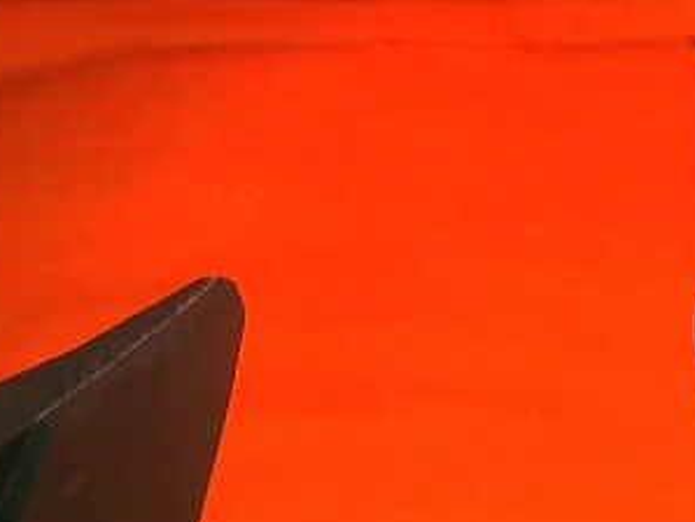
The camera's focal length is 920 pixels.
Question: Is the spot at pixel (516, 360) more distant from the camera than 6 inches? Answer yes or no.
Answer: yes

Question: Is the spot at pixel (323, 19) more distant from the camera than 4.6 inches? Answer yes or no.
Answer: yes

Question: Is the spot at pixel (260, 50) more distant from the camera than 22 inches? Answer yes or no.
Answer: no

Question: Is the spot at pixel (441, 462) more distant from the camera than 7.5 inches? Answer yes or no.
Answer: yes

Question: Is the spot at pixel (537, 180) more distant from the camera than 5.5 inches? Answer yes or no.
Answer: yes

Question: Is the spot at pixel (267, 262) more distant from the camera than 20 inches? Answer yes or no.
Answer: no

Question: Can you estimate how far the spot at pixel (672, 52) is from the spot at pixel (323, 19)? Roughly is fine.
Answer: 5 inches

